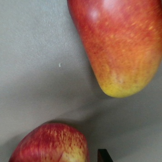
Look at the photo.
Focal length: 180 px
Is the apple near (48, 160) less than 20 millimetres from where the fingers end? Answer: Nope.
